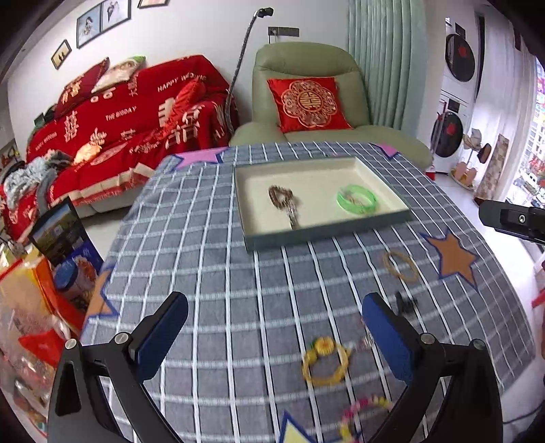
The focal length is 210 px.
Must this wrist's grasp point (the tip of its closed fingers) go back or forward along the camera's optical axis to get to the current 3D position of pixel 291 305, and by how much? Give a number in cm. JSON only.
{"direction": "forward", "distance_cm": 9.8}

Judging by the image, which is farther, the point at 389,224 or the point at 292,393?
the point at 389,224

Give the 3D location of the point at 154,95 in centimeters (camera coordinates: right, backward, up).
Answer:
(-86.0, -108.2, 99.1)

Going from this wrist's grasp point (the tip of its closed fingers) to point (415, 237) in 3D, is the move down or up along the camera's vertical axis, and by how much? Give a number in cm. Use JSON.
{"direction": "up", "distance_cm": 2.8}

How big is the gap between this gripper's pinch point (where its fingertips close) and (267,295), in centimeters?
11.5

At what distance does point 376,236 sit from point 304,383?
9.28 inches

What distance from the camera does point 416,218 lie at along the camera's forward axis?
334 millimetres

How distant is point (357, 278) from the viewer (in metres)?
0.250

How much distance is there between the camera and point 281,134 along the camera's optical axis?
90.9cm

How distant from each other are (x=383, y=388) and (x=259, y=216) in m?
0.296

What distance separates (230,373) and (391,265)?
0.245m

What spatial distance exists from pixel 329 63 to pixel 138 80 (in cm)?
135.5

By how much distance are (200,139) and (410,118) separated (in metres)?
1.153

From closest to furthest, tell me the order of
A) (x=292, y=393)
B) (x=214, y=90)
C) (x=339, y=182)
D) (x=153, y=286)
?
(x=292, y=393) → (x=153, y=286) → (x=339, y=182) → (x=214, y=90)

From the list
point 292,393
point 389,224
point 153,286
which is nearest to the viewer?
point 292,393

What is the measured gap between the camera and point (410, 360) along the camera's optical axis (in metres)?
0.054

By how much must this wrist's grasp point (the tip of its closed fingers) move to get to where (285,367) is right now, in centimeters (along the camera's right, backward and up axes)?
(1.1, -4.8, -9.8)

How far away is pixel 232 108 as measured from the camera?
1.283m

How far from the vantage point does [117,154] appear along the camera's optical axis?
86.4cm

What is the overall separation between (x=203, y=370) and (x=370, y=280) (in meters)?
0.224

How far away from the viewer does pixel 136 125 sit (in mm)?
1146

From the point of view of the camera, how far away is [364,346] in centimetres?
18.6

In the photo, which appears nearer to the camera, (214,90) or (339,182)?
(339,182)

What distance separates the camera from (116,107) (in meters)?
1.040

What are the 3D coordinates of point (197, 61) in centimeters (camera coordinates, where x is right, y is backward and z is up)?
(-55.1, -105.0, 123.2)

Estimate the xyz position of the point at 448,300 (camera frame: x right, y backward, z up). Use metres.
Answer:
(0.246, -0.210, -0.095)

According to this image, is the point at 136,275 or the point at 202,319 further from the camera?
the point at 136,275
